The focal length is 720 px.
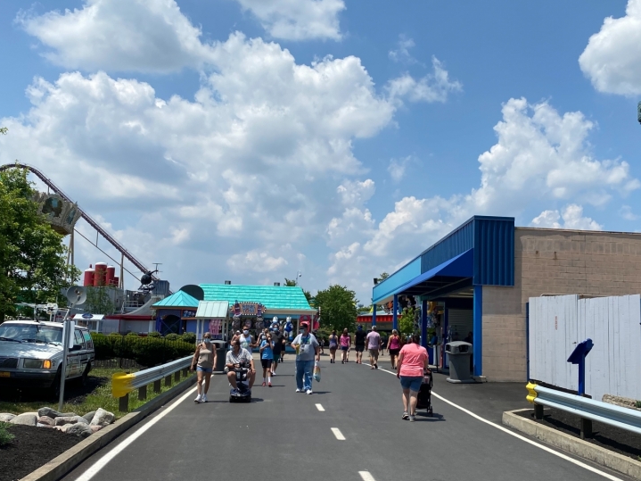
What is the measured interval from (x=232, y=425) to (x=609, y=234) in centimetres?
1726

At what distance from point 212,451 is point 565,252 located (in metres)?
18.0

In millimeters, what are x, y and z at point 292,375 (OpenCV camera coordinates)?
(-1001, 4952, 26466)

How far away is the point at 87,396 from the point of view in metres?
16.8

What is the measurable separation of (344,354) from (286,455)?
25122mm

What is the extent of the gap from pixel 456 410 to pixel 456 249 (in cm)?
1160

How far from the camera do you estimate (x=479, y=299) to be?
2446 centimetres

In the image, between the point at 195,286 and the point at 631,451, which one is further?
the point at 195,286

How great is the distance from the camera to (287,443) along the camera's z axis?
10.9 meters

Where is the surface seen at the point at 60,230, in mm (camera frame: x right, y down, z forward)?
(-21004, -777, 59333)

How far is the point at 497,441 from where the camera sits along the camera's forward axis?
11858 mm

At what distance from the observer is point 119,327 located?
68.5 meters

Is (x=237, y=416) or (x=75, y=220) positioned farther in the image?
(x=75, y=220)

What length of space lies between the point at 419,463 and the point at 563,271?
55.2 feet

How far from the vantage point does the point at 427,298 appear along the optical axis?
36.1m

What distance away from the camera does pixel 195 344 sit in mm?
32557

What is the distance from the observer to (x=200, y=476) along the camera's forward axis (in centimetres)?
840

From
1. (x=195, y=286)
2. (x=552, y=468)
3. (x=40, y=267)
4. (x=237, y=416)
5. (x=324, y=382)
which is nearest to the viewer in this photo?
(x=552, y=468)

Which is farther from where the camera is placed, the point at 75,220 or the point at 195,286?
the point at 75,220

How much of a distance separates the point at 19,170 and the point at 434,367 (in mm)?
19522

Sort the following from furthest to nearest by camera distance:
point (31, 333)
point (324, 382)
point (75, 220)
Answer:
point (75, 220) > point (324, 382) > point (31, 333)

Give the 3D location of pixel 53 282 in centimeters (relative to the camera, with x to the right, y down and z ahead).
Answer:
(-1085, 171, 2984)

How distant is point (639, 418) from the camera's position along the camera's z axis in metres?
9.30
